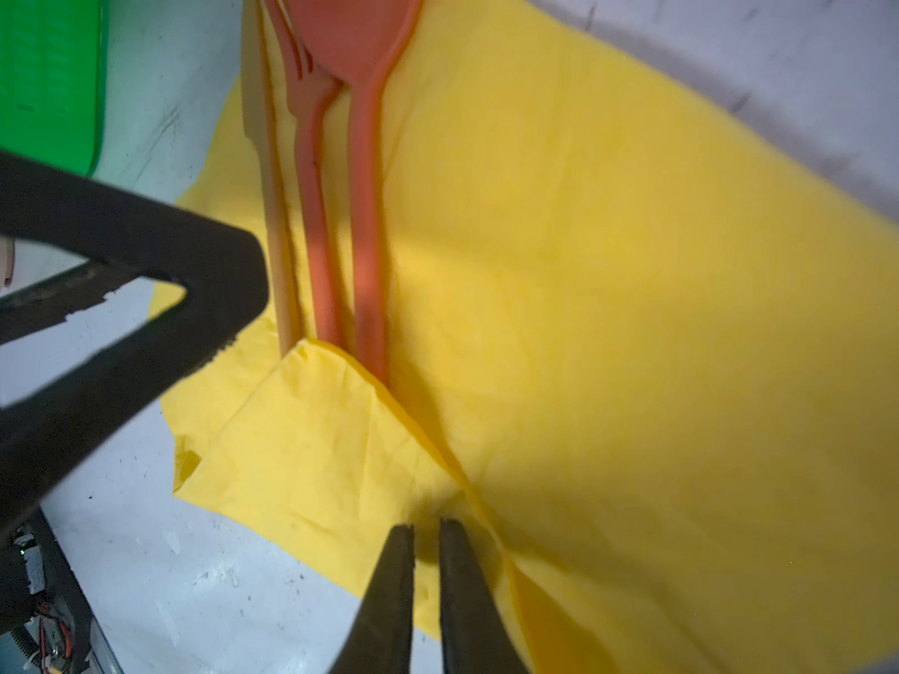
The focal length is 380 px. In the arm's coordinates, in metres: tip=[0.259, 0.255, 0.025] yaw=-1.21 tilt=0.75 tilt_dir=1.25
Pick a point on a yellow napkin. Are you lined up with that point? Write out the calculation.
Yellow napkin: pixel (677, 408)
Going straight down, the gripper lands at: (429, 531)
Error right in the picture ≈ 0.054 m
Error up in the picture ≈ 0.037 m
Picture right, in the arm's axes = (cos(yaw), sin(yaw)) = (cos(-1.21), sin(-1.21)) = (0.353, -0.936)
Picture up, in the arm's axes = (-sin(yaw), cos(yaw)) = (0.936, 0.353)
Move = error right × picture right + error up × picture up = 0.054 × (0.353, -0.936) + 0.037 × (0.936, 0.353) = (0.054, -0.037) m
New position = tip + move = (0.259, 0.255) + (0.054, -0.037) = (0.313, 0.218) m
Distance to move = √(0.054² + (-0.037)²) = 0.065 m
Lined up (within 0.02 m)? 0.065 ≥ 0.02, so no
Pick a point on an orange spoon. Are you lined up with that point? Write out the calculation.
Orange spoon: pixel (355, 33)
Going straight down, the gripper lands at: (429, 531)
Error right in the picture ≈ -0.015 m
Error up in the picture ≈ 0.121 m
Picture right, in the arm's axes = (cos(yaw), sin(yaw)) = (cos(-1.21), sin(-1.21)) = (0.353, -0.936)
Picture up, in the arm's axes = (-sin(yaw), cos(yaw)) = (0.936, 0.353)
Move = error right × picture right + error up × picture up = -0.015 × (0.353, -0.936) + 0.121 × (0.936, 0.353) = (0.108, 0.057) m
New position = tip + move = (0.259, 0.255) + (0.108, 0.057) = (0.367, 0.312) m
Distance to move = √(0.108² + 0.057²) = 0.122 m
Lined up (within 0.02 m)? 0.122 ≥ 0.02, so no
